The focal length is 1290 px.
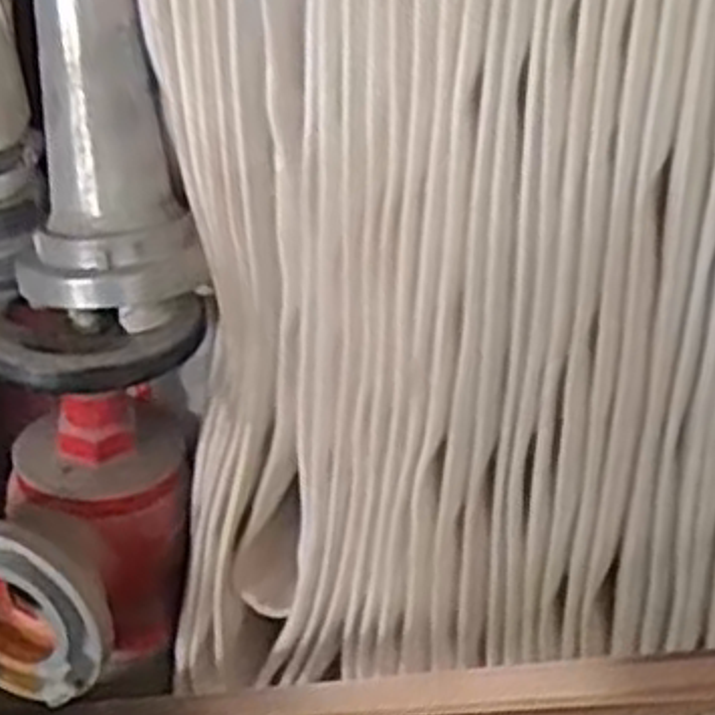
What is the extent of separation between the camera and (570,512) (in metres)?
0.587

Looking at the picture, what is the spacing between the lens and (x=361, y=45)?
0.513m

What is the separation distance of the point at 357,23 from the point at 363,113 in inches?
1.49

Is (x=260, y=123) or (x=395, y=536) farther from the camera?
(x=395, y=536)

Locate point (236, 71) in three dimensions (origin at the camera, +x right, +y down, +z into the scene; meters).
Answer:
(-0.053, -0.124, 0.561)

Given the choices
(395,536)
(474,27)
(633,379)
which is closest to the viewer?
(474,27)

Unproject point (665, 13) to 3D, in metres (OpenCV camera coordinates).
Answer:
(0.106, -0.120, 0.471)

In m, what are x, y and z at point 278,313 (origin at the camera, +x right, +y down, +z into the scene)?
(-0.037, -0.020, 0.591)

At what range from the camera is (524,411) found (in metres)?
0.572

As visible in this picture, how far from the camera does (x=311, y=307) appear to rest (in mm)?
585

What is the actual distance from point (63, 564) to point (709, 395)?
0.318 meters

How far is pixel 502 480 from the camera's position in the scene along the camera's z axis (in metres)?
0.590

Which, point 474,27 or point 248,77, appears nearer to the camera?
point 474,27

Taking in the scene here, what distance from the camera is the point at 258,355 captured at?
60.0cm

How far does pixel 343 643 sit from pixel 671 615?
16.6 cm

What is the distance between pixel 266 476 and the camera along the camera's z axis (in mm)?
646

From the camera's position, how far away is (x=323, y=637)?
66.7cm

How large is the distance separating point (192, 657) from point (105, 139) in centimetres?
28.8

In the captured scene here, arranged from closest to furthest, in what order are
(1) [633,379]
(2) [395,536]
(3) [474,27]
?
(3) [474,27], (1) [633,379], (2) [395,536]

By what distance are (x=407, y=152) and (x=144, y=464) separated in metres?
0.242

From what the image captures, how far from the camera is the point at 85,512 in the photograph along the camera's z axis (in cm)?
65.4

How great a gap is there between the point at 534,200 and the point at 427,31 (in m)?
0.079

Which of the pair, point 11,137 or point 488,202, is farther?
point 11,137
